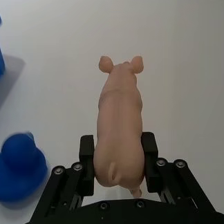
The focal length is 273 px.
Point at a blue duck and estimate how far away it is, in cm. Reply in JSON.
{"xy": [17, 168], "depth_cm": 20.5}
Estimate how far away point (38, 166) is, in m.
0.218
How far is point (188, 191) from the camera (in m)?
0.131
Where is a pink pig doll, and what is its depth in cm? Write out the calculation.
Position in the image: (119, 109)
Edge pixels: (97, 126), (141, 126)
Apparent size = 141 - 97 = 44 px
Real size ≈ 2.8 cm
Distance from the camera = focal length × real size / apparent size = 273 × 2.8 / 44 = 17.4 cm
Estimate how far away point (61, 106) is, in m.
0.289
